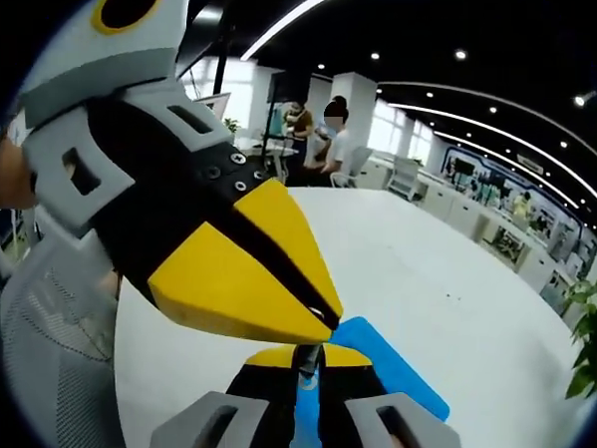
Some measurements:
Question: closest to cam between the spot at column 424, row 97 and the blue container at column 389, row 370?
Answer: The blue container at column 389, row 370.

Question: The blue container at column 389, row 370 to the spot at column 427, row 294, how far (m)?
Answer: 0.237 metres.

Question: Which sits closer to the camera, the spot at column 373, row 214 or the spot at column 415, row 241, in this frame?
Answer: The spot at column 415, row 241.

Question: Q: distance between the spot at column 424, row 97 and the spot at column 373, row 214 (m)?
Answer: 4.187 metres.

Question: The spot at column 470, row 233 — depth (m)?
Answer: 1.786 metres.

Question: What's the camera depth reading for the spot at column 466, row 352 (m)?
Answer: 0.217 metres.

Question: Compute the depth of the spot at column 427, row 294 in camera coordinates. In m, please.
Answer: 0.351 metres.

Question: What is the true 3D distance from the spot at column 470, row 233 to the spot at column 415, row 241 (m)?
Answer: 1.992 metres.

